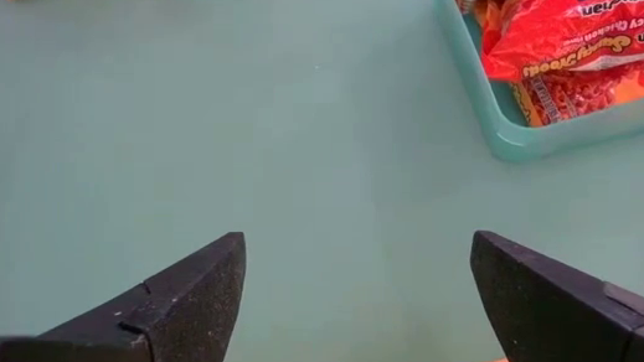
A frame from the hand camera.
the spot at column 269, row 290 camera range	29.7cm
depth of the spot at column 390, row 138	31.8cm
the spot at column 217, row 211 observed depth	32.8cm
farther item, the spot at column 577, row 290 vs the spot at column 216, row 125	the spot at column 216, row 125
